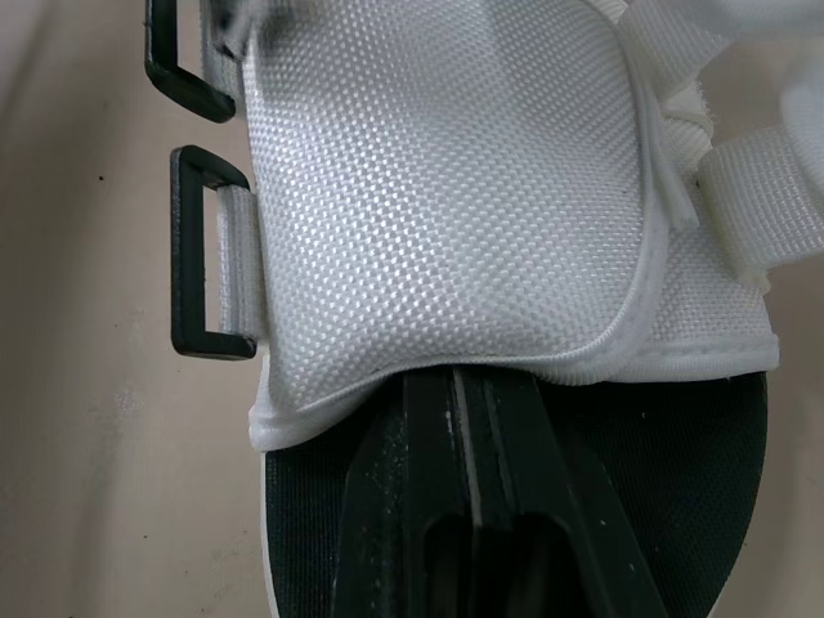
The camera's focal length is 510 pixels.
Check the length of the white strap near column 238, row 231. Tell me briefly.
2.6 cm end to end.

Guess how far the white strap near column 238, row 231 is from the lens. Tell me briefly.
Approximately 8.4 cm.

